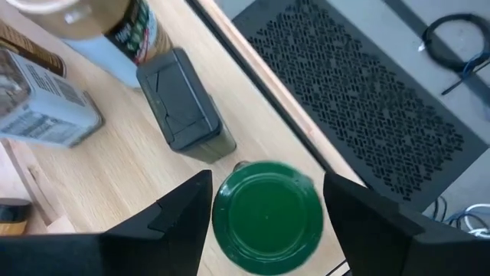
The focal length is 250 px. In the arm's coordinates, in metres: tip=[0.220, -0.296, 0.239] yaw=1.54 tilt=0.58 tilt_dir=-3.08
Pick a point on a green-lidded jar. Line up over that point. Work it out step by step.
Green-lidded jar: pixel (268, 211)
Going straight down, the gripper lands at: (270, 181)
Gap right in the picture: about -0.002 m
Gap up in the picture: about -0.012 m
Picture right, in the arm's axes = (cos(yaw), sin(yaw)) = (cos(1.54), sin(1.54)) = (0.031, 1.000)
Picture up, in the arm's axes = (-sin(yaw), cos(yaw)) = (-1.000, 0.031)
Move = gap right * picture right + gap up * picture up = -0.002 * (0.031, 1.000) + (-0.012) * (-1.000, 0.031) = (0.012, -0.002) m
Target = tip + move = (0.220, -0.296) + (0.012, -0.002) = (0.232, -0.298) m
Distance to move = sqrt(0.012^2 + (-0.002)^2) = 0.012 m
Lined up before the move (within 0.02 m)? 0.012 < 0.02, so yes
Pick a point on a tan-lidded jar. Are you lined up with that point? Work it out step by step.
Tan-lidded jar: pixel (111, 30)
Going straight down, the gripper lands at: (270, 181)
Gap right in the picture: about -0.089 m
Gap up in the picture: about 0.085 m
Picture right, in the arm's axes = (cos(yaw), sin(yaw)) = (cos(1.54), sin(1.54)) = (0.031, 1.000)
Picture up, in the arm's axes = (-sin(yaw), cos(yaw)) = (-1.000, 0.031)
Move = gap right * picture right + gap up * picture up = -0.089 * (0.031, 1.000) + 0.085 * (-1.000, 0.031) = (-0.088, -0.086) m
Target = tip + move = (0.220, -0.296) + (-0.088, -0.086) = (0.132, -0.382) m
Distance to move = sqrt((-0.088)^2 + (-0.086)^2) = 0.123 m
Lined up (within 0.02 m)? 0.123 >= 0.02, so no
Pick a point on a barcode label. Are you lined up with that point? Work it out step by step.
Barcode label: pixel (69, 92)
Going straight down, the gripper lands at: (270, 181)
Gap right in the picture: about -0.154 m
Gap up in the picture: about 0.071 m
Picture right, in the arm's axes = (cos(yaw), sin(yaw)) = (cos(1.54), sin(1.54)) = (0.031, 1.000)
Picture up, in the arm's axes = (-sin(yaw), cos(yaw)) = (-1.000, 0.031)
Move = gap right * picture right + gap up * picture up = -0.154 * (0.031, 1.000) + 0.071 * (-1.000, 0.031) = (-0.076, -0.152) m
Target = tip + move = (0.220, -0.296) + (-0.076, -0.152) = (0.144, -0.448) m
Distance to move = sqrt((-0.076)^2 + (-0.152)^2) = 0.170 m
Lined up (within 0.02 m)? 0.170 >= 0.02, so no
